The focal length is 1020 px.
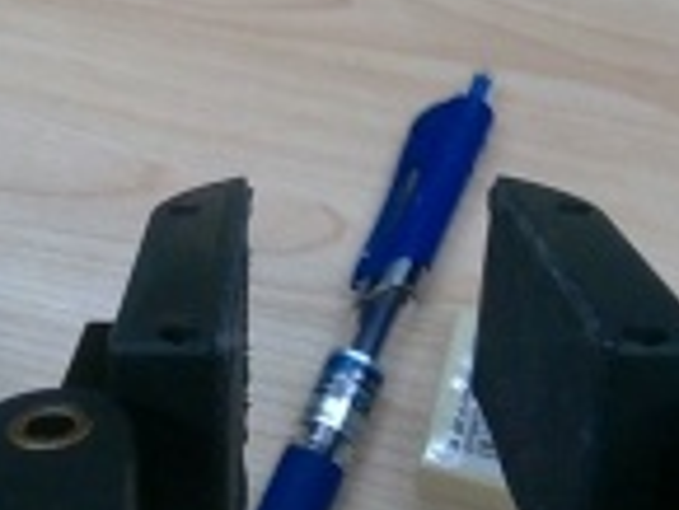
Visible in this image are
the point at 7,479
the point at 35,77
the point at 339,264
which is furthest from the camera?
the point at 35,77

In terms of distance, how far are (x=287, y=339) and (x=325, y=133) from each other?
5.1 cm

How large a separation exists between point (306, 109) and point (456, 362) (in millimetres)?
72

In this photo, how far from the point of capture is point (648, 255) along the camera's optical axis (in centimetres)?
21.0

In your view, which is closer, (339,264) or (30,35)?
(339,264)

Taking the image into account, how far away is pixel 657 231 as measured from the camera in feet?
0.697

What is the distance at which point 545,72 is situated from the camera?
23.5cm

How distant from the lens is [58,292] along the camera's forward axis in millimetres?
205

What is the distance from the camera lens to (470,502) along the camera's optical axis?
183 mm

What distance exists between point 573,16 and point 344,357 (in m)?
0.110

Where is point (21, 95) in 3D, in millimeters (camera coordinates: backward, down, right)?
(-232, -37, -74)

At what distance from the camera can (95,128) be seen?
8.94 inches

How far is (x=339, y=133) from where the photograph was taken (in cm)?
22.6

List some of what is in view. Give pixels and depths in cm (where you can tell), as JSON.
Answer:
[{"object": "blue pen", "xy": [376, 343], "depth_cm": 19.0}, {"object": "small white block", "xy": [456, 423]}]

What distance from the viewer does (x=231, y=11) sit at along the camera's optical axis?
0.806 ft

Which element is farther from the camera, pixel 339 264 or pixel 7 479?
pixel 339 264

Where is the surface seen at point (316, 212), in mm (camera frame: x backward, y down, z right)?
(-215, -9, -5)
